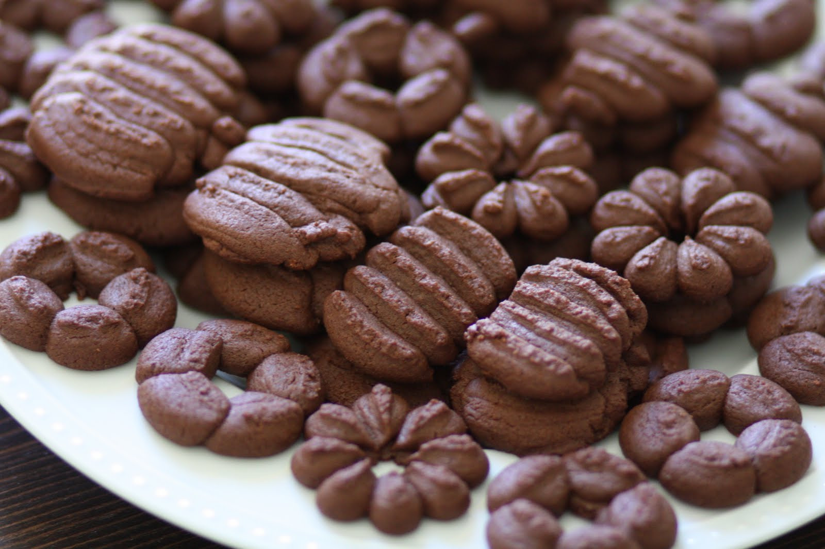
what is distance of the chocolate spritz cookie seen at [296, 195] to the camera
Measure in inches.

10.1

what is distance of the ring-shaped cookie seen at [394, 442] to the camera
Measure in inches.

9.1

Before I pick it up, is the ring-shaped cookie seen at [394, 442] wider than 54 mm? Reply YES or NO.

NO.

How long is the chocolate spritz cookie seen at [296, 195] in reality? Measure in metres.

0.047

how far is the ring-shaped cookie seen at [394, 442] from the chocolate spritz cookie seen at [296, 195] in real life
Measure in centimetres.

6.0

